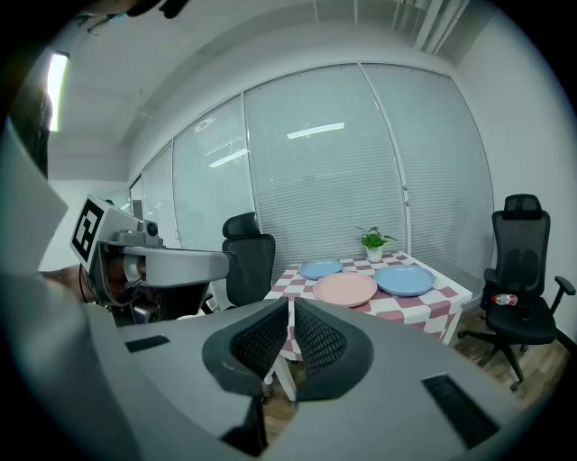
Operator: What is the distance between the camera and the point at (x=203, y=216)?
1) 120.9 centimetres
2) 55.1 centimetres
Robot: 1
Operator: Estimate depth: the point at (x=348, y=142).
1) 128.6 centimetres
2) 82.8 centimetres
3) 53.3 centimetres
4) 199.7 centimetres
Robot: 2
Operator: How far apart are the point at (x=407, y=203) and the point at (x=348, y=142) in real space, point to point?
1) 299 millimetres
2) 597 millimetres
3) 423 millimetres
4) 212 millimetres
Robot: 2
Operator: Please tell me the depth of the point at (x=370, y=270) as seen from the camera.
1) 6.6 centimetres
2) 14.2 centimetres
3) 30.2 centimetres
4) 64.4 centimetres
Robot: 4
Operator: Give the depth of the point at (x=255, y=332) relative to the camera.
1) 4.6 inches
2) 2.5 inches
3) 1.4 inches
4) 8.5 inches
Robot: 2
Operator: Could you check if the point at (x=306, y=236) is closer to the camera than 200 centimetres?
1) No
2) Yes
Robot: 2
